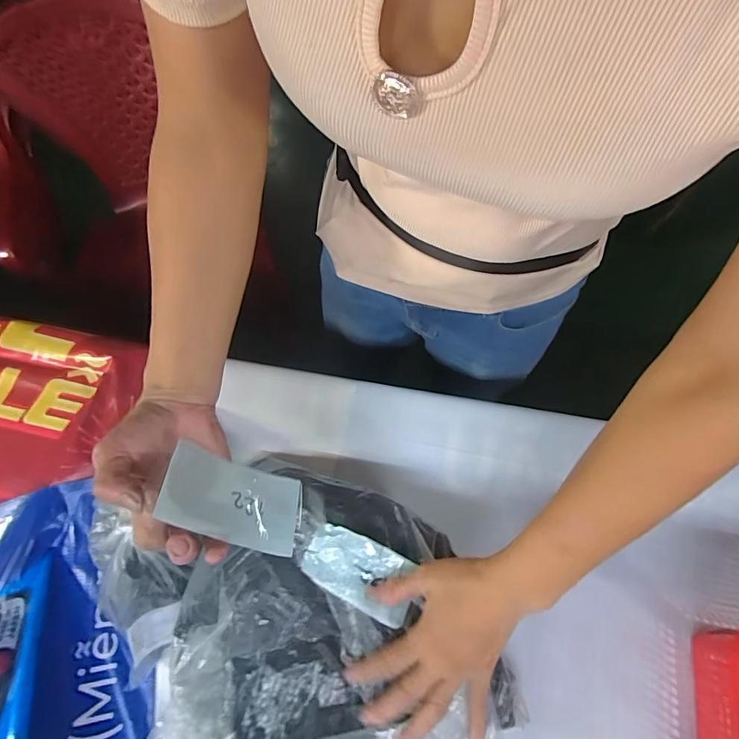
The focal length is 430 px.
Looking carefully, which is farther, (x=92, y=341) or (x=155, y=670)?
(x=92, y=341)

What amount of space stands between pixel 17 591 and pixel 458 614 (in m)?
0.453

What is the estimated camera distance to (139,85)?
882 mm

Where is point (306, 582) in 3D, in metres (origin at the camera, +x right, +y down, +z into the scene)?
(-0.055, 0.188, 0.385)

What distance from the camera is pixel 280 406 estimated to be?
0.532 m

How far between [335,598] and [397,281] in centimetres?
29.2

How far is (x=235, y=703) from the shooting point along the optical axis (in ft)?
1.138

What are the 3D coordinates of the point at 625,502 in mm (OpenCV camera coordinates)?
(161, 83, 266)

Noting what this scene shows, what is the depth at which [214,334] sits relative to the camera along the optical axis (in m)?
0.338

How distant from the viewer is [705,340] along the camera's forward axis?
25.0 centimetres

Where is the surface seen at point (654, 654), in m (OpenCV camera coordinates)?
(0.271, 0.270, 0.403)

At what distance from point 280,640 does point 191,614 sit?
3.53 inches

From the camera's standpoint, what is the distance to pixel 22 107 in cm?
87.4

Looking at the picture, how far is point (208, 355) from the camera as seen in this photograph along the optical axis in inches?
13.30

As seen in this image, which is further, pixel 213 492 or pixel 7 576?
pixel 7 576

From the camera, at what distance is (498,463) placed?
1.570 ft

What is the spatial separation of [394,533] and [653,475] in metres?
0.222

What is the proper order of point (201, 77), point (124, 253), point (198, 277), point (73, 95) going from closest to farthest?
point (201, 77), point (198, 277), point (73, 95), point (124, 253)

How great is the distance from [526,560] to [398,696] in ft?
0.484

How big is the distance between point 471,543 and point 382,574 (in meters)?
0.126

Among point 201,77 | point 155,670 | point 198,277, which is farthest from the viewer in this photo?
point 155,670

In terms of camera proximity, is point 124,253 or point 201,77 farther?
point 124,253

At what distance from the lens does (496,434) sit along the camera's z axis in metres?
0.489
